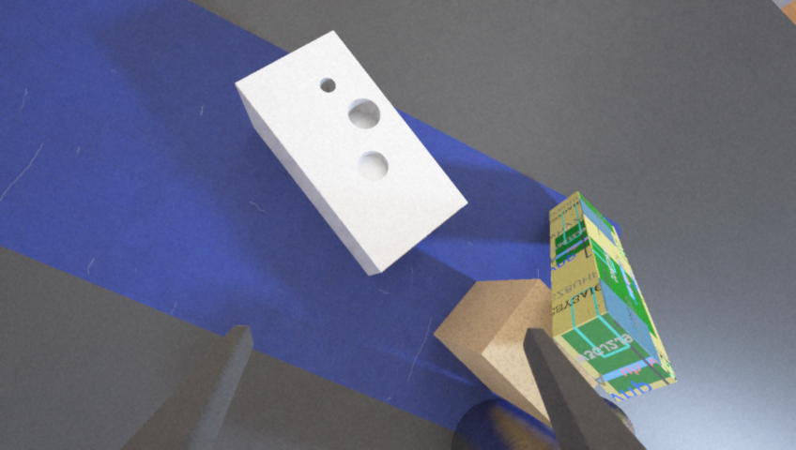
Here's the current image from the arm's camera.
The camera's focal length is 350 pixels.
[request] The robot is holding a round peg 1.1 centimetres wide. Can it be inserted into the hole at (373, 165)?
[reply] yes
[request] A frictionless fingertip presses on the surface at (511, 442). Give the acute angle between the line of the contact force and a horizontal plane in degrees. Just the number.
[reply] 0
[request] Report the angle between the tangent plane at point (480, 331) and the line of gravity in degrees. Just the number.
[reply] 0
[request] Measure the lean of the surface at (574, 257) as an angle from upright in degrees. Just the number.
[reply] 0
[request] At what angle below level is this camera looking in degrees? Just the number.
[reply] 74
